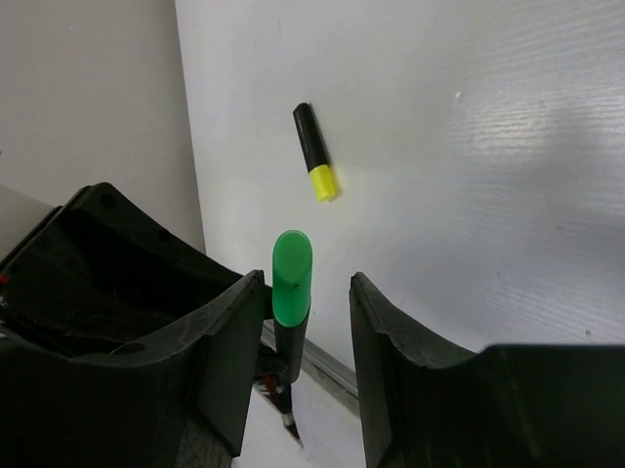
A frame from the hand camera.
Query: hey which is further back, the yellow-capped highlighter seen at x=314, y=152 or pixel x=367, y=443
Answer in JSON.
Result: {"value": "yellow-capped highlighter seen at x=314, y=152"}
Query: hey which is further back, pixel x=253, y=337 or pixel x=534, y=214
Answer in JSON.
Result: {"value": "pixel x=534, y=214"}
Query: hey which is further back, pixel x=351, y=96 or pixel x=268, y=176
Answer in JSON.
Result: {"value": "pixel x=268, y=176"}
Query: Give me the range from the camera to pixel x=418, y=234. Use centimetres. No need to be exact. Answer in JSON.
Result: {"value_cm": 31}
Query: What's the as-the-crow-flies distance from pixel x=253, y=337 to pixel x=351, y=96 in centimetres? No need to be exact. Answer in JSON.
Result: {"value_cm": 28}
